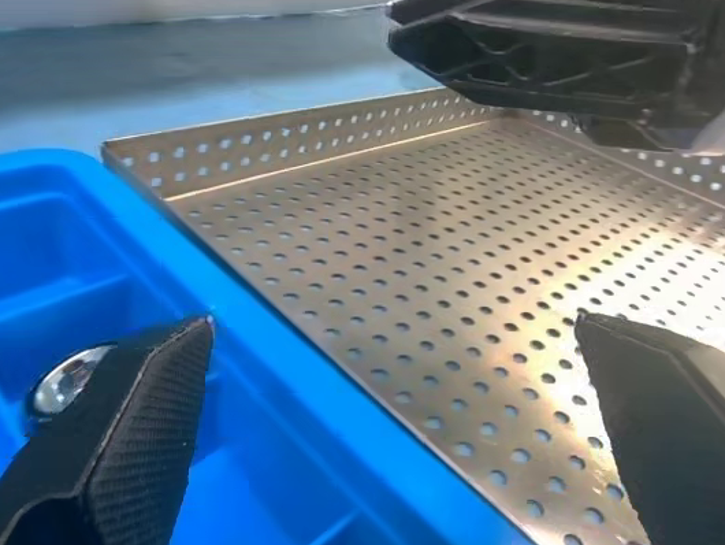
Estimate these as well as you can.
| lens-to-spot at x=673, y=430 distance (cm) | 7.6 |
| lens-to-spot at x=494, y=280 distance (cm) | 29.1 |
| lens-to-spot at x=168, y=401 distance (cm) | 8.1 |
| lens-to-spot at x=110, y=507 distance (cm) | 6.1 |
